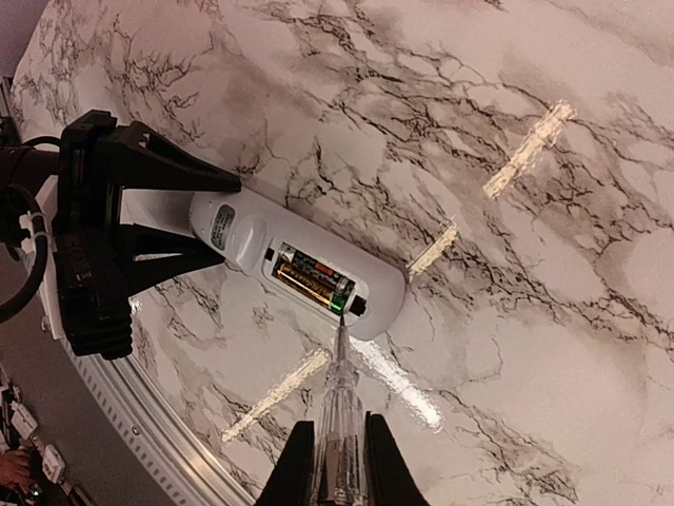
Tell me how far into the scene pixel column 206, row 473 sits, measured from the camera. In mm, please.
Answer:
279
Tell me how far into the scene pixel column 401, row 390 sits, measured from the camera. In mm, please.
Answer:
201
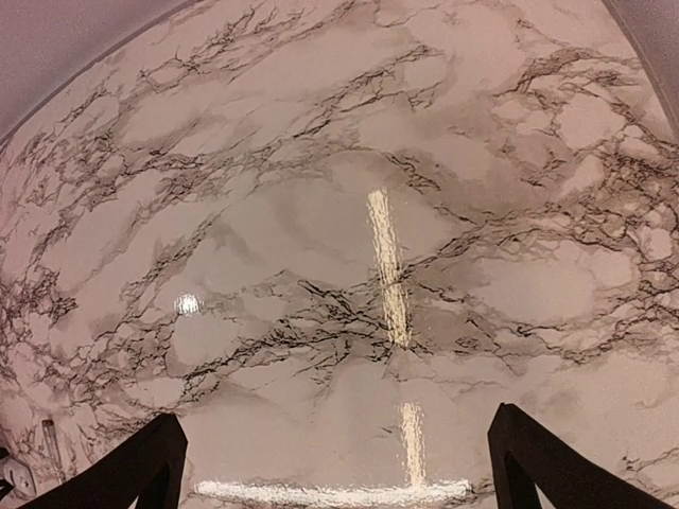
Tell me how far into the scene pixel column 37, row 154 sits, measured from the camera. In mm, please.
Answer:
393
Tell me how far into the scene pixel column 555, row 304 sits, measured from the camera. In mm, please.
Answer:
196
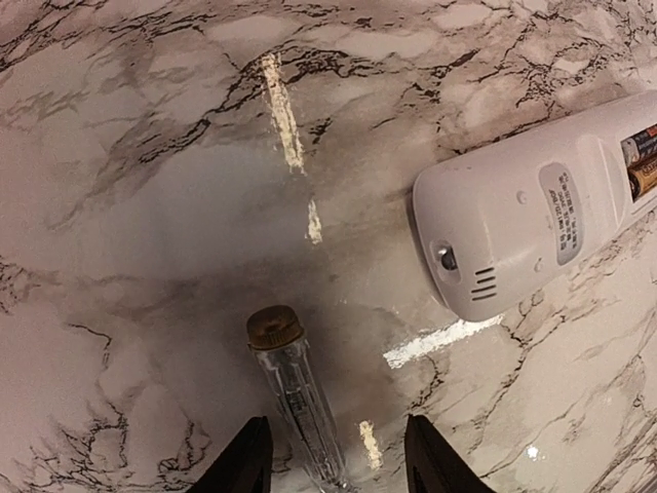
Tell me how far into the scene pixel column 355, row 399 sits, measured from the camera. In mm, please.
Answer:
99
Tell me how far into the scene pixel column 481, row 88 sits, measured from the camera. In mm, please.
Answer:
92
